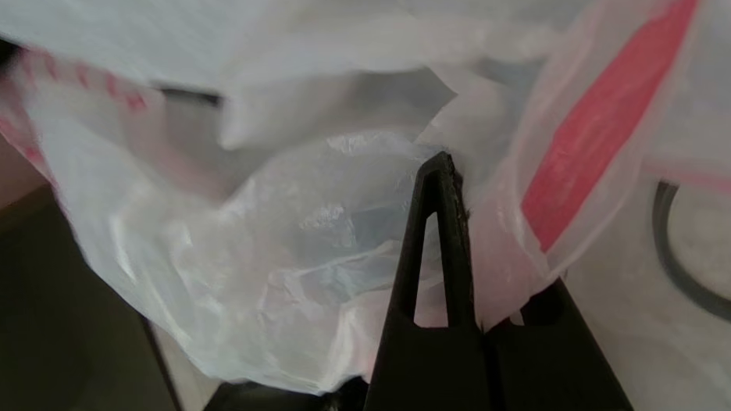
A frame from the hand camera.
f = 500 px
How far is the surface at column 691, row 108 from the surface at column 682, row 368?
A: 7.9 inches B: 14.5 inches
B: 14.5 inches
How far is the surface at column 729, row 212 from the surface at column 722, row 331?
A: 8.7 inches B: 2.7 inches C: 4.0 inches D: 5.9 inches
D: 5.9 inches
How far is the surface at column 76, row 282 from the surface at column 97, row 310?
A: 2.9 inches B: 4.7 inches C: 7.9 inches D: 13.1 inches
A: 2.9 inches
